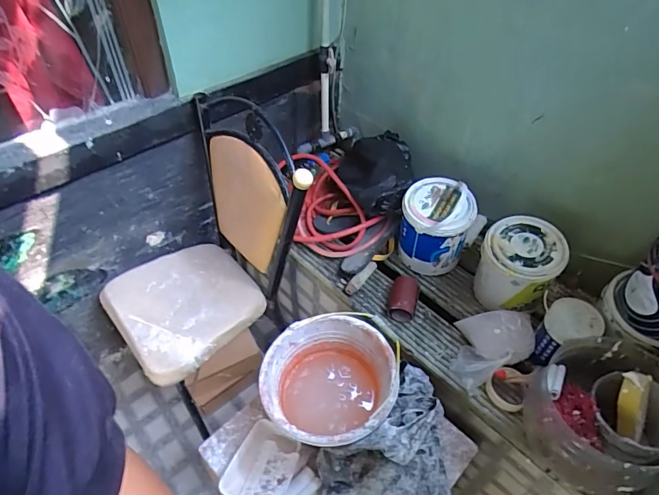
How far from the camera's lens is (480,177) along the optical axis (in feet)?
3.84

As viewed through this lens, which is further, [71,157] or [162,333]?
[162,333]

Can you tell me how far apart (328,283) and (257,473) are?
48.1 cm

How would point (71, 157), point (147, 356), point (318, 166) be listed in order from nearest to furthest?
point (71, 157) → point (147, 356) → point (318, 166)

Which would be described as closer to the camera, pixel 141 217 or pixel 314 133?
pixel 141 217

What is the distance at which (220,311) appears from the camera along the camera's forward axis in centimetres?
113.1

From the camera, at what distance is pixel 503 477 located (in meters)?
1.02

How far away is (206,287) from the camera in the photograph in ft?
3.88

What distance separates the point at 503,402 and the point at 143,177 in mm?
992

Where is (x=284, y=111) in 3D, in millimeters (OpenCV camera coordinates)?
(-132, -395, 1273)

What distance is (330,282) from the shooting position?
3.851 ft

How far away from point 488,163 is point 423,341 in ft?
1.61

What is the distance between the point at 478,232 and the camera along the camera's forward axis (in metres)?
1.23

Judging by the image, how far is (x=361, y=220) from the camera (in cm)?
121.6

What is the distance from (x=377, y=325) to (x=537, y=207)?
517mm

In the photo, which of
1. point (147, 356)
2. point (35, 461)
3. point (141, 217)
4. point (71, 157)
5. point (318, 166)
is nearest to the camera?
point (35, 461)

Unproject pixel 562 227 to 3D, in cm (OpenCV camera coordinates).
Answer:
(57.2, -5.0, 107.5)

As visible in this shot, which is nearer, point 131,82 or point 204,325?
point 131,82

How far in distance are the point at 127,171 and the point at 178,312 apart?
0.37m

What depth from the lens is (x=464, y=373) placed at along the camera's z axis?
0.97 meters

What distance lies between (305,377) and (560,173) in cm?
76.5

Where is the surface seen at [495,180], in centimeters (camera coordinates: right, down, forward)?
(43.4, -17.5, 114.4)

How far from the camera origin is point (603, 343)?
2.751ft
